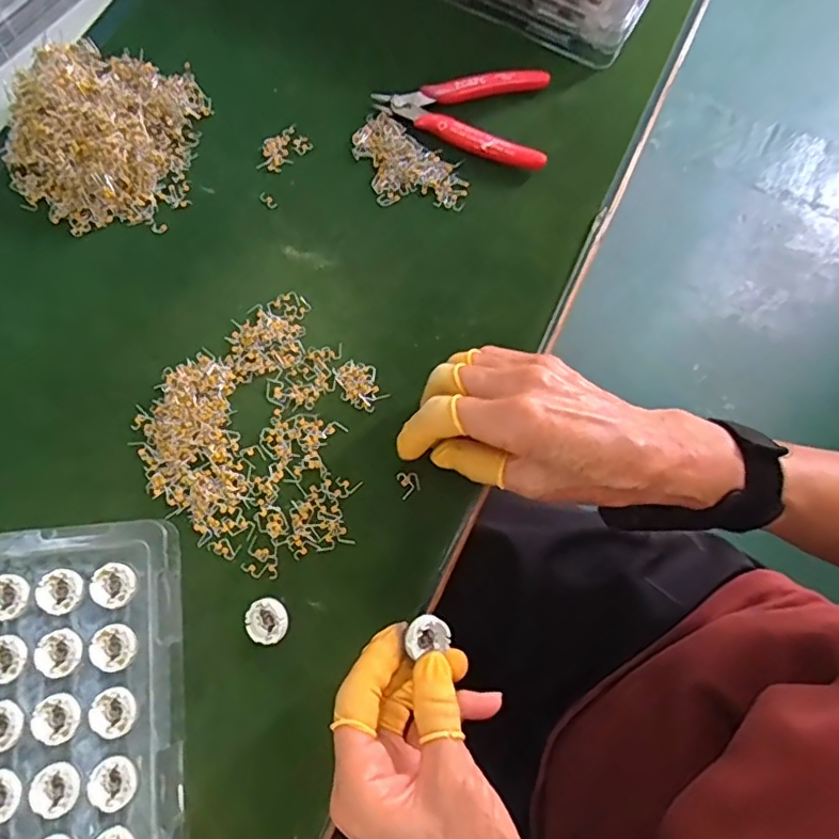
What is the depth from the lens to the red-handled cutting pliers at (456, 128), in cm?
43.0
